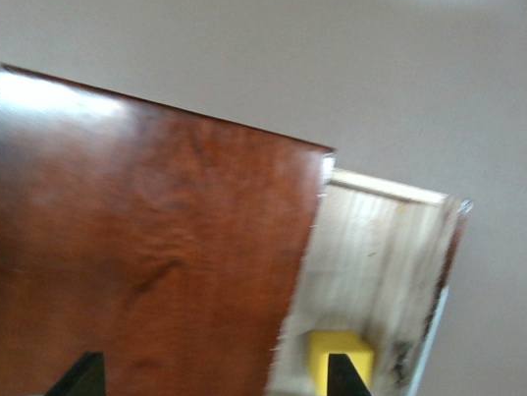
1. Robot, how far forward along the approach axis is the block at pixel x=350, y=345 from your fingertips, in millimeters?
220 mm
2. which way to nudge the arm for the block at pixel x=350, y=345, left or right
right
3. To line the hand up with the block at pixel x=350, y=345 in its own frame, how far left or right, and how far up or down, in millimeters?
right by 124 mm and down by 76 mm
